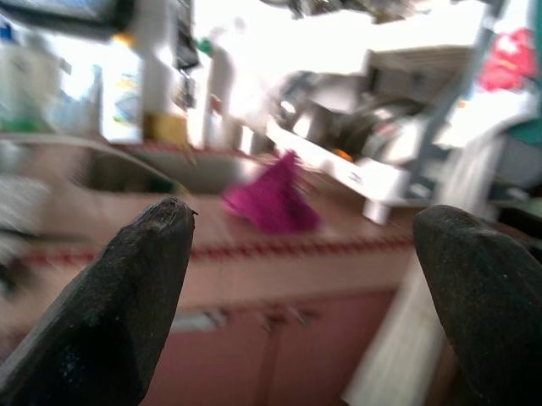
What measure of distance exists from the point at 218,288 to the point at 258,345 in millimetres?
201

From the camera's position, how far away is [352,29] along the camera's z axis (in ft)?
1.989

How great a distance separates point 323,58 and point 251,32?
0.879 feet

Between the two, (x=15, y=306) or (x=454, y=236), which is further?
(x=15, y=306)

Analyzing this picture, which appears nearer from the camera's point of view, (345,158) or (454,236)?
(454,236)

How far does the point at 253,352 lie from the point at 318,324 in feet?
0.385

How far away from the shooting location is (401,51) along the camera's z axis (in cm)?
57.3

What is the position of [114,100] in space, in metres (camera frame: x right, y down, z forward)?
(-0.335, -0.215, 0.736)

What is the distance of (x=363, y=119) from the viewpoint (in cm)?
67.3

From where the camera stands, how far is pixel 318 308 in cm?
56.2

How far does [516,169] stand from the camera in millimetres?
491

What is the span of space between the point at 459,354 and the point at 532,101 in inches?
17.72

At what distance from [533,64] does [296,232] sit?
348 millimetres

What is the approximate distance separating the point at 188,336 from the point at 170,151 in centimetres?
46.2

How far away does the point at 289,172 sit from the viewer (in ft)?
1.625

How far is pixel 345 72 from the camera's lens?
63.4cm

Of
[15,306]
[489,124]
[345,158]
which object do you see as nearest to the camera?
[15,306]

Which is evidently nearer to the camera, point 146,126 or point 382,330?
point 382,330

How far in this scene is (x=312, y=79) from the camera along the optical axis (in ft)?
2.958

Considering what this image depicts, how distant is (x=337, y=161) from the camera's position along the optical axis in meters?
0.600

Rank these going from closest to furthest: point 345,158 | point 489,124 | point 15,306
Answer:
point 15,306, point 489,124, point 345,158

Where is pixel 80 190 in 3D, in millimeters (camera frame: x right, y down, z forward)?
(-264, -12, 475)

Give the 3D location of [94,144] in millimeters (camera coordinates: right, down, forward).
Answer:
(-362, -114, 705)
